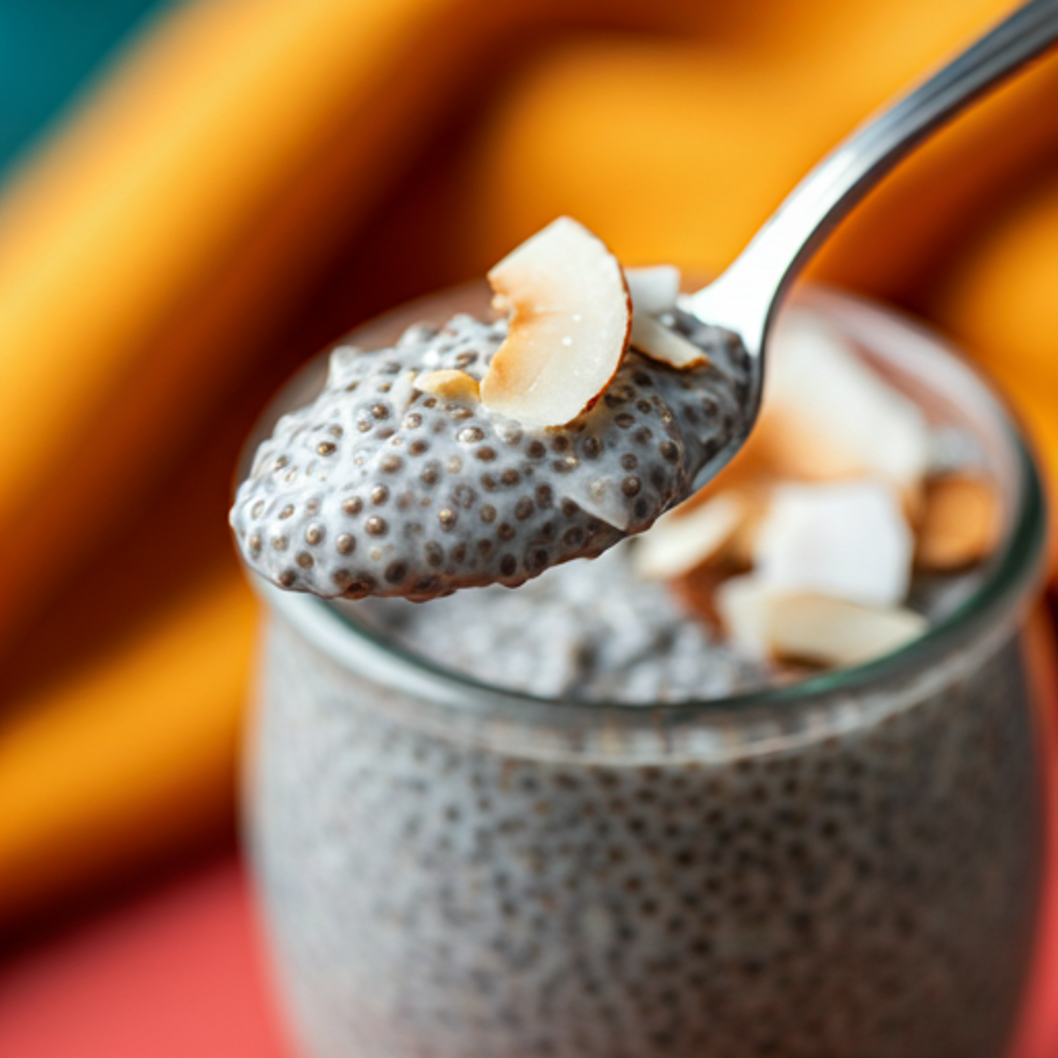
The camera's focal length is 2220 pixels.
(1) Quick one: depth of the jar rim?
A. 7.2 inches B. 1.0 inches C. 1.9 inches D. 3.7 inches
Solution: A
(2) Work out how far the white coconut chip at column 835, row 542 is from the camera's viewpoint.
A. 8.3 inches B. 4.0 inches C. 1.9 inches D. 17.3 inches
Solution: A
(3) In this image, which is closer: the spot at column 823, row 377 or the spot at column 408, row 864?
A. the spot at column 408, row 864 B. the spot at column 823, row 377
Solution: A
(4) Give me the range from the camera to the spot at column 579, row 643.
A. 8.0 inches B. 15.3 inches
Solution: A
